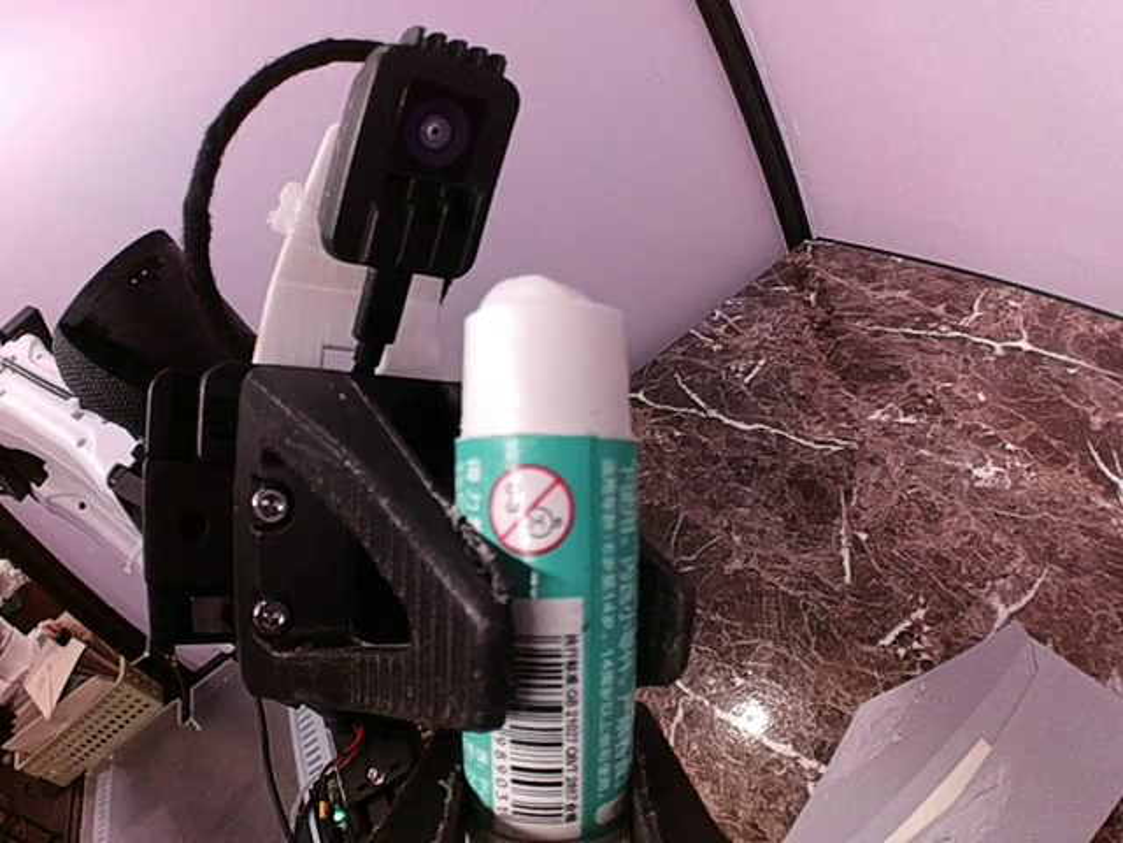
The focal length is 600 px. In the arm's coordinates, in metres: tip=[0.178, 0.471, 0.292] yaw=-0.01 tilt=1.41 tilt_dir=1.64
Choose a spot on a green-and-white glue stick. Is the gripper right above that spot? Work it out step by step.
Green-and-white glue stick: at (548, 478)
Spot straight below the gripper: (547, 728)
Gap right in the image ≈ 0.022 m
Gap up in the image ≈ 0.005 m
Image right, in the arm's axes = (cos(yaw), sin(yaw)) = (cos(-0.01), sin(-0.01)) = (1.000, -0.010)
Image up, in the arm's axes = (-sin(yaw), cos(yaw)) = (0.010, 1.000)
Move = gap right × image right + gap up × image up = 0.022 × (1.000, -0.010) + 0.005 × (0.010, 1.000) = (0.022, 0.005) m
Goal = tip + move = (0.178, 0.471) + (0.022, 0.005) = (0.200, 0.476) m
Length of the move = √(0.022² + 0.005²) = 0.023 m
Lined up (within 0.02 m)? 0.023 ≥ 0.02, so no
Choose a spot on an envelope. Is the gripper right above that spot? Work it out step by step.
Envelope: at (995, 747)
Spot straight below the gripper: (547, 728)
Gap right in the image ≈ 0.149 m
Gap up in the image ≈ 0.041 m (as if seen from straight overhead; perspective puts the point's pixel below the landing spot)
Image right, in the arm's axes = (cos(yaw), sin(yaw)) = (cos(-0.01), sin(-0.01)) = (1.000, -0.010)
Image up, in the arm's axes = (-sin(yaw), cos(yaw)) = (0.010, 1.000)
Move = gap right × image right + gap up × image up = 0.149 × (1.000, -0.010) + 0.041 × (0.010, 1.000) = (0.149, 0.040) m
Goal = tip + move = (0.178, 0.471) + (0.149, 0.040) = (0.327, 0.511) m
Length of the move = √(0.149² + 0.040²) = 0.154 m
Lined up (within 0.02 m)? 0.154 ≥ 0.02, so no
